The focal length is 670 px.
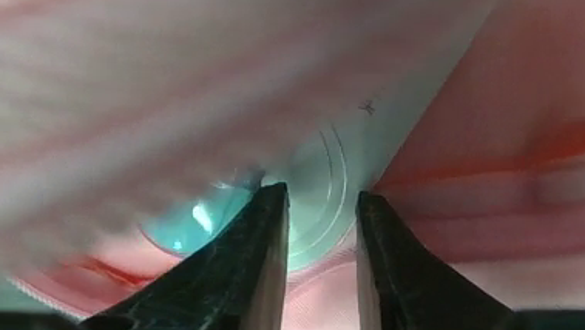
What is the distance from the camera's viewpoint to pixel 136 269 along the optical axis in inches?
7.85

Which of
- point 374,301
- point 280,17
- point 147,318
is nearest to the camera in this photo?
point 147,318

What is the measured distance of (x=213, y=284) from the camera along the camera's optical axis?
0.307ft

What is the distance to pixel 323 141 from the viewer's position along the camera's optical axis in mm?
165

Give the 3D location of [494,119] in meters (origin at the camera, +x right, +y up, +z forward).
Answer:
(0.049, 0.011, 0.158)

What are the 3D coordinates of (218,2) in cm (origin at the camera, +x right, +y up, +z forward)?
(-1.7, 3.9, 15.8)

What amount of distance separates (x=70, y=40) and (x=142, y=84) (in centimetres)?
2.4

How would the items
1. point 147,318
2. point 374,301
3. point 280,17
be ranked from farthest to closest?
point 280,17
point 374,301
point 147,318

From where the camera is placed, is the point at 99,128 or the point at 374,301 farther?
the point at 99,128

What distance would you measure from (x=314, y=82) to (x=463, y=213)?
0.048 meters

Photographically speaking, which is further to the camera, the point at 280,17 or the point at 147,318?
the point at 280,17

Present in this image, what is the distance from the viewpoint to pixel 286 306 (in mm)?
179

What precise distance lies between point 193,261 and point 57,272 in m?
0.109

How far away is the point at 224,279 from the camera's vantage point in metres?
0.095

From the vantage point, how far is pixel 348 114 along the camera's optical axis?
0.533 ft

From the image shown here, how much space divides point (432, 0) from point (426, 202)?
4.9cm

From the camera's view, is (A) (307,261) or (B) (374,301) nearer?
(B) (374,301)

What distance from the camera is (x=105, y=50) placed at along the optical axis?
17.0 centimetres

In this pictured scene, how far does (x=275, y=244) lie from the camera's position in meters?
0.134

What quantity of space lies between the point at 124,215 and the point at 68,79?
1.51 inches

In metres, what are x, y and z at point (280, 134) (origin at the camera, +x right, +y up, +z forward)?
(-0.003, 0.007, 0.164)

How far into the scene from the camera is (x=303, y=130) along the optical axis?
0.537ft

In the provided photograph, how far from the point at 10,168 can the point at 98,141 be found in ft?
0.087
